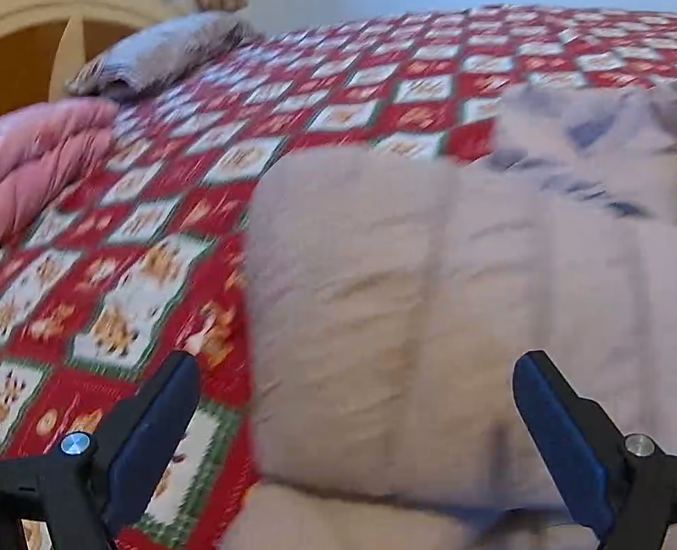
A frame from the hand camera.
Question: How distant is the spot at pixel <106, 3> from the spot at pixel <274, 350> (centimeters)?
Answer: 149.2 cm

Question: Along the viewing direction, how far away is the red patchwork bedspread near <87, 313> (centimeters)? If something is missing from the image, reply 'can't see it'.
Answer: 33.0 cm

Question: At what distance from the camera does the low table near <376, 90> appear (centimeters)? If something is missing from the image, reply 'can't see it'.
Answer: can't see it

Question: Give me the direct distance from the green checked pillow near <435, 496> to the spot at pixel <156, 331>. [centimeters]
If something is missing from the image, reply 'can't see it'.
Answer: can't see it

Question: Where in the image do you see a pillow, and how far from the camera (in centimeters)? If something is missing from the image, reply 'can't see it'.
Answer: <163, 50>, 99.8 cm

